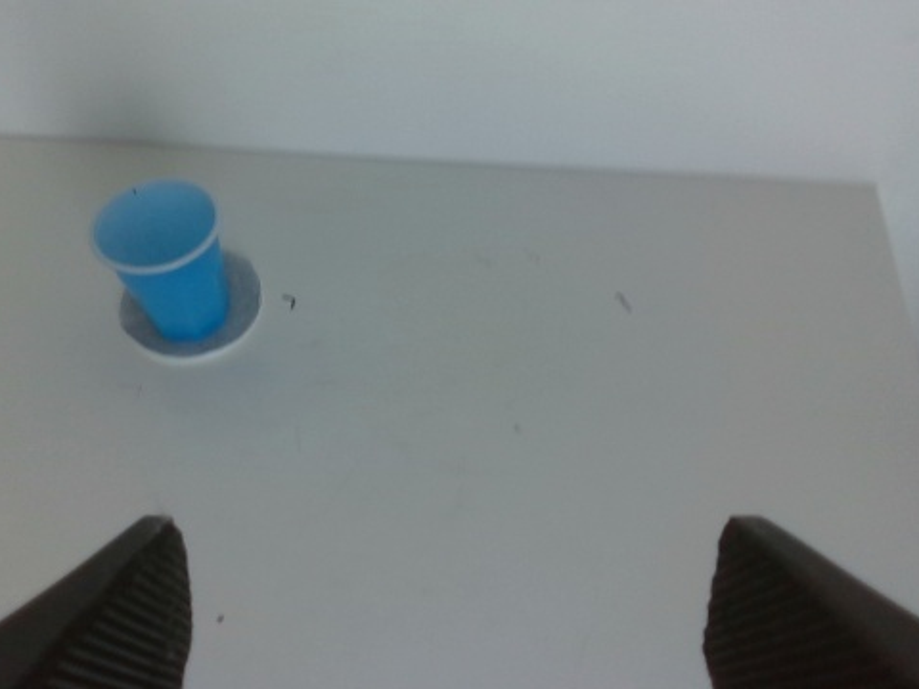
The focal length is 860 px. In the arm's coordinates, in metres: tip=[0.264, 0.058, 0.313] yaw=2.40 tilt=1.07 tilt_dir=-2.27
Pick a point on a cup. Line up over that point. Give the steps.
Cup: at (154, 226)
Spot straight below the gripper: below the picture
Error right in the picture: about -0.161 m
Error up in the picture: about 0.306 m
Picture right, in the arm's axes = (cos(yaw), sin(yaw)) = (cos(2.40), sin(2.40)) = (-0.737, 0.675)
Picture up, in the arm's axes = (-sin(yaw), cos(yaw)) = (-0.675, -0.737)
Move = error right * picture right + error up * picture up = -0.161 * (-0.737, 0.675) + 0.306 * (-0.675, -0.737) = (-0.088, -0.334) m
Goal = tip + move = (0.264, 0.058) + (-0.088, -0.334) = (0.176, -0.276) m
Distance to move = sqrt((-0.088)^2 + (-0.334)^2) = 0.345 m
Already lined up (within 0.02 m)? 0.345 >= 0.02, so no
